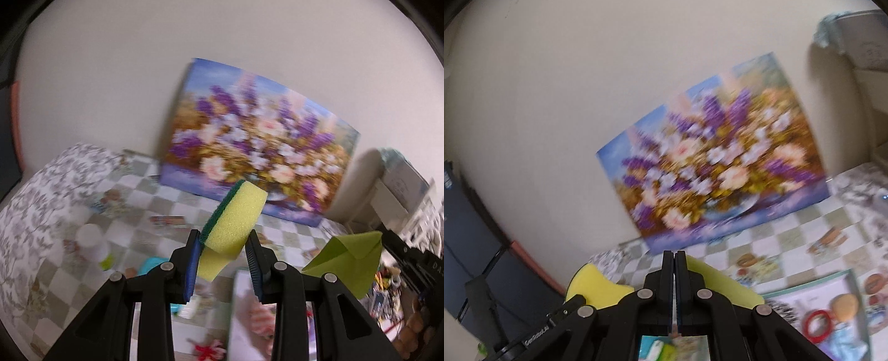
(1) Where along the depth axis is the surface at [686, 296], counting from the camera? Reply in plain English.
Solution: The surface at [686, 296] sits about 70 mm away.
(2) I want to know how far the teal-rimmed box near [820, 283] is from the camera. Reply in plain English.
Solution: The teal-rimmed box near [820, 283] sits about 217 mm away.
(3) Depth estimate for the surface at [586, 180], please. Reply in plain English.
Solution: Approximately 691 mm.
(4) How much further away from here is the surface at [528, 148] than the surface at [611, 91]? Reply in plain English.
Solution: Roughly 187 mm.
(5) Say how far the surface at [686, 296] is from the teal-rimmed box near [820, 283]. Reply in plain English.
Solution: Just about 329 mm.
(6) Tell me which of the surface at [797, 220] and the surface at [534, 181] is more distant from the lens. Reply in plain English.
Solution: The surface at [534, 181] is further away.
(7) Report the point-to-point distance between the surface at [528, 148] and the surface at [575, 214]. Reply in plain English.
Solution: It's about 390 mm.
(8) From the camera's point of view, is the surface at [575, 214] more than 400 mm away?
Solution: Yes.
